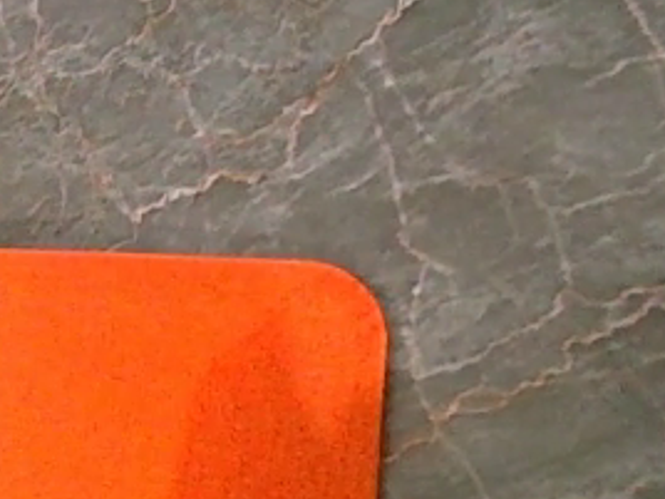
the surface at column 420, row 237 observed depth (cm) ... 9
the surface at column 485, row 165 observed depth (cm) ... 9
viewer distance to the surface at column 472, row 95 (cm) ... 9
